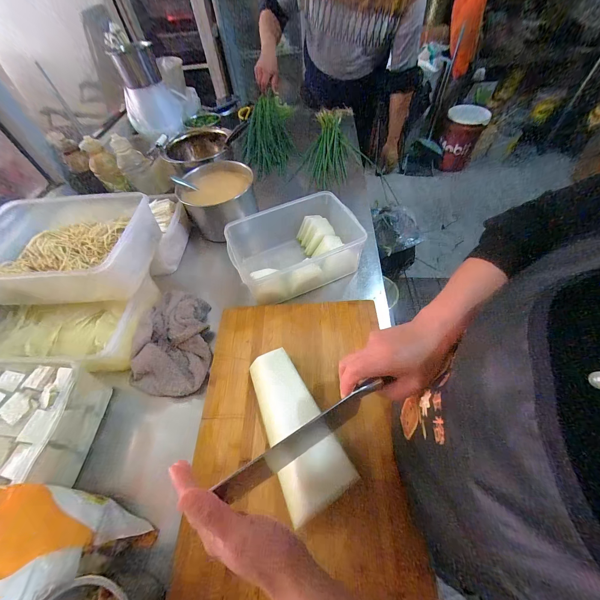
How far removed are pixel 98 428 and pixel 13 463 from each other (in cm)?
11.5

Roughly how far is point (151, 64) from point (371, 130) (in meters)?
1.222

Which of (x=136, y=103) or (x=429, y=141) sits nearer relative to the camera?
(x=136, y=103)

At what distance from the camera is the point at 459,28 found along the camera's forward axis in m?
1.760

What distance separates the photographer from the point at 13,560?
0.839 ft

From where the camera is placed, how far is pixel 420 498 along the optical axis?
0.340 meters

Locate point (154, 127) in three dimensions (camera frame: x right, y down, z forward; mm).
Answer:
(-499, -590, 886)

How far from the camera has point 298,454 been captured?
32.3cm

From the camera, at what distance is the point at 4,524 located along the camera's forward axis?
26.5 cm

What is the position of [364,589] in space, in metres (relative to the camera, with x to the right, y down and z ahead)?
(0.074, 0.329, 0.294)

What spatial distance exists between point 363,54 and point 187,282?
115.1 cm

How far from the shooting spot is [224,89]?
5.876 ft

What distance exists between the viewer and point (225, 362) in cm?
46.8

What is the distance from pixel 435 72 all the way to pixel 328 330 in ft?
7.197

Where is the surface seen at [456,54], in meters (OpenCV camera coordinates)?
(1.093, -1.715, 1.808)

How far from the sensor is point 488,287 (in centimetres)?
28.2

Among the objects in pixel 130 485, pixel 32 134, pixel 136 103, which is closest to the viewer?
pixel 130 485

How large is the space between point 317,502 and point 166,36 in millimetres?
2724

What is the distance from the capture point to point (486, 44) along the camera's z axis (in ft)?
6.220

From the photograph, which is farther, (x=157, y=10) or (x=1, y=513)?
(x=157, y=10)

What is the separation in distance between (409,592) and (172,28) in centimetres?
271.0

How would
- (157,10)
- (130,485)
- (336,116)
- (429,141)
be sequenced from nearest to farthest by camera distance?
1. (130,485)
2. (336,116)
3. (157,10)
4. (429,141)
